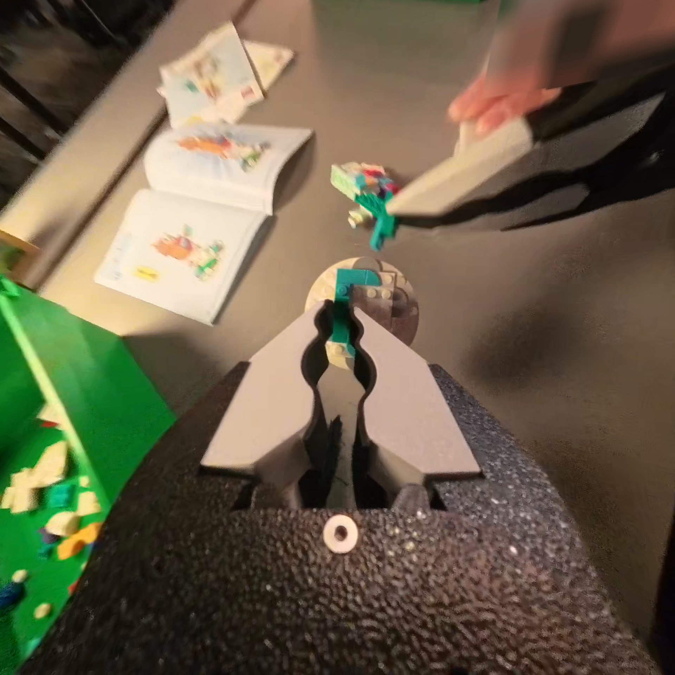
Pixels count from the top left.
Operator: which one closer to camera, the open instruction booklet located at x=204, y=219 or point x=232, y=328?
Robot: point x=232, y=328
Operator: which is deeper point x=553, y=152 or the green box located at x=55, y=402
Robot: green box located at x=55, y=402
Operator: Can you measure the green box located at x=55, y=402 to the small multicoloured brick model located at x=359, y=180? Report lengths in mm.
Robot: 241
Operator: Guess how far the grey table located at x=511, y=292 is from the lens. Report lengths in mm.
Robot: 212
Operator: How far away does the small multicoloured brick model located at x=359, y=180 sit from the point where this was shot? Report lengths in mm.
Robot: 224
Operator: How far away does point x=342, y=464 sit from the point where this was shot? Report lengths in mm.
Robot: 201
